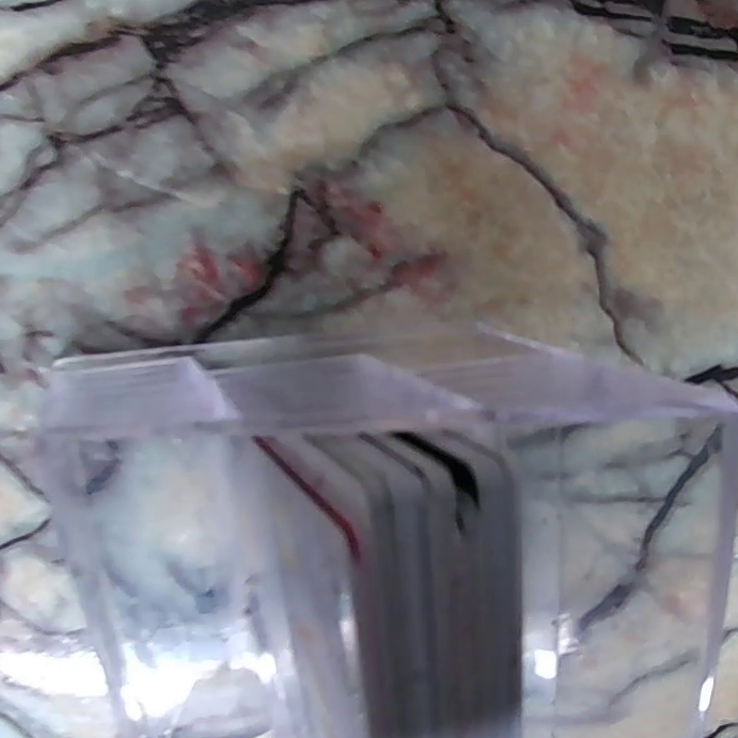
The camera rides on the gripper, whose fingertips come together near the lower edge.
Query: Which way is the credit cards at pixel (435, 589) from the hand, and how far along each of the hand's axes? Answer in cm. Positive means right and down and forward.
Result: [-0.1, -2.2, 0.7]
